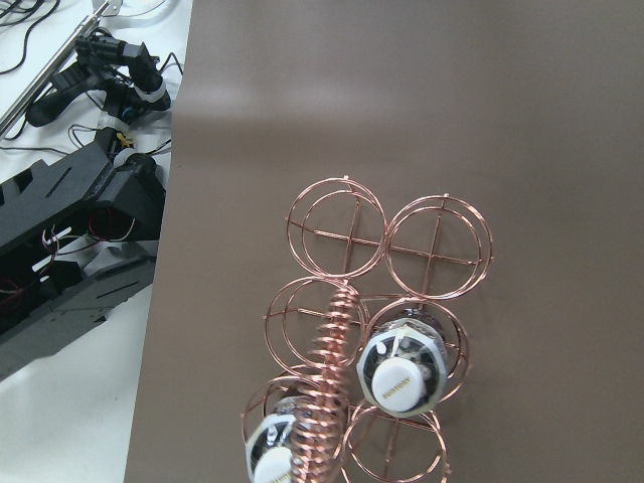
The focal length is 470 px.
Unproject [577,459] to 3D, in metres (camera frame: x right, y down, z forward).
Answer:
(0.240, 0.203, 0.440)

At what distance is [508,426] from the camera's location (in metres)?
0.453

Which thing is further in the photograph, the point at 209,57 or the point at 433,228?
the point at 209,57

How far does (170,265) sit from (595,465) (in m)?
0.472

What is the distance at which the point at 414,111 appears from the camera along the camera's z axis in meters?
0.490

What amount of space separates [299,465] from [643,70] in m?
0.477

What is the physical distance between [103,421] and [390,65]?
57.1 centimetres

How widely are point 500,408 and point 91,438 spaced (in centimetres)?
51.5

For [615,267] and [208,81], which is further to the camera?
[208,81]

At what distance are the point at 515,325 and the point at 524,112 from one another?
8.41 inches

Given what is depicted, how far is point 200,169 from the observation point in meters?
0.526

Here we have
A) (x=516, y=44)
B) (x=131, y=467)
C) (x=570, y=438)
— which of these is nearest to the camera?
(x=570, y=438)

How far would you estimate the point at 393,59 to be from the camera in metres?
0.498

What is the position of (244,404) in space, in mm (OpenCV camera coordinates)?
(-83, 170, 498)

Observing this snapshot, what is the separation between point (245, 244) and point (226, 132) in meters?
0.128

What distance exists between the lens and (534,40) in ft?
1.555

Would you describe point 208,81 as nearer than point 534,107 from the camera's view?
No

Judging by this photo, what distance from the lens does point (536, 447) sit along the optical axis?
17.59 inches

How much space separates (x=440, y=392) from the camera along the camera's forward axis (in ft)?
0.988

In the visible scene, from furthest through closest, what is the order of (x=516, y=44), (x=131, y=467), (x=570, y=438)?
(x=131, y=467)
(x=516, y=44)
(x=570, y=438)

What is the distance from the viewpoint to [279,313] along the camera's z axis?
0.494 m

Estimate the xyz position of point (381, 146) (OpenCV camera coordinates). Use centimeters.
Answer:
(6.3, -10.3, 49.3)

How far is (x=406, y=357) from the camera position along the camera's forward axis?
0.974ft
